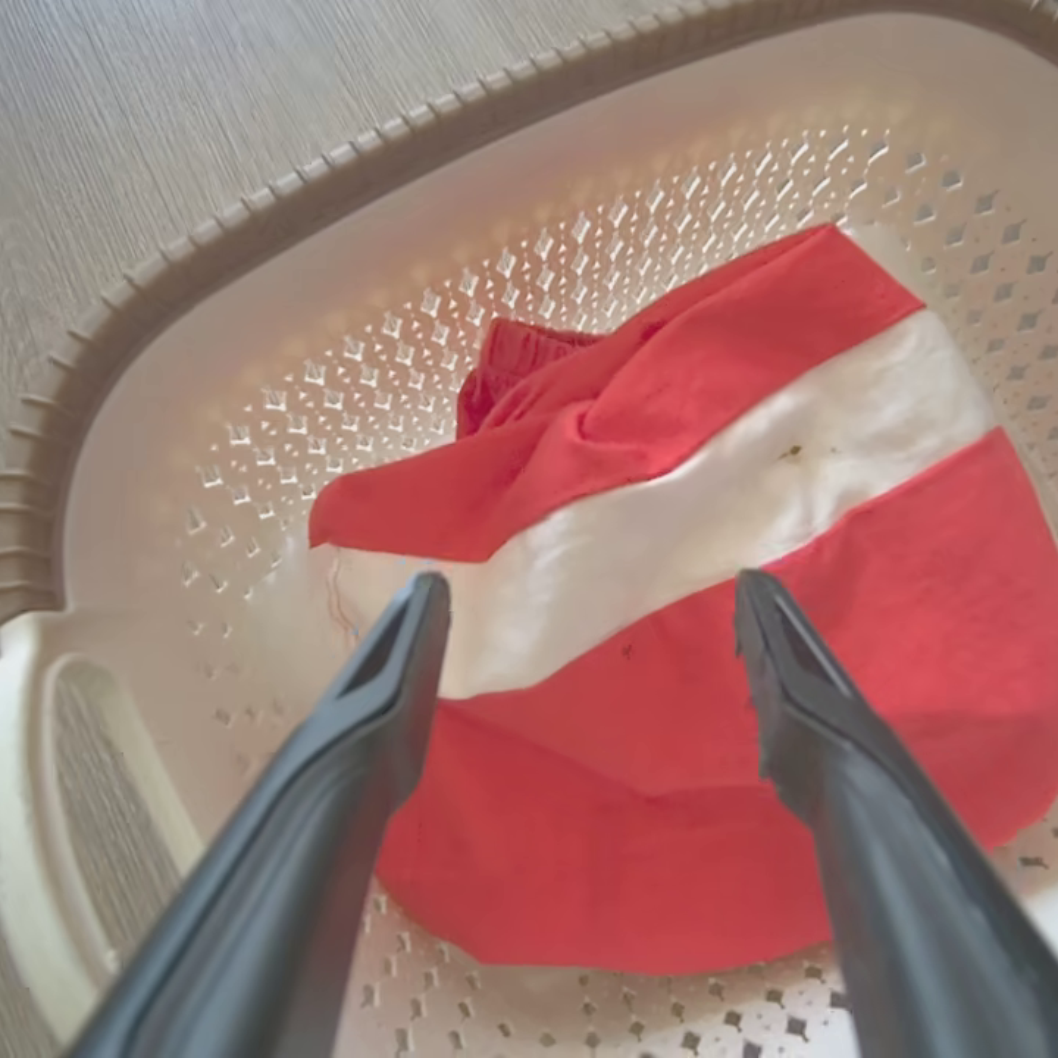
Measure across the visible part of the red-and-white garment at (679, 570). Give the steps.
True size: about 16.5 cm
Edge pixels: (610, 335), (792, 950)
Size in the image = sqrt((792 - 610)^2 + (950 - 335)^2) = 641 px
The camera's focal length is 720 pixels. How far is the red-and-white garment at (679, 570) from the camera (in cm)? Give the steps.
Distance from the camera = focal length * true size / size in the image = 720 * 16.5 / 641 = 18.5 cm
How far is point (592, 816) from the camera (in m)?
0.189
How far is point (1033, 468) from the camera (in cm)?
25.8
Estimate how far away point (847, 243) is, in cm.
18.4
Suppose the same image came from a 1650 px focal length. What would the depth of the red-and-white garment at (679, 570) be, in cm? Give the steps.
Distance from the camera = focal length * true size / size in the image = 1650 * 16.5 / 641 = 42.5 cm
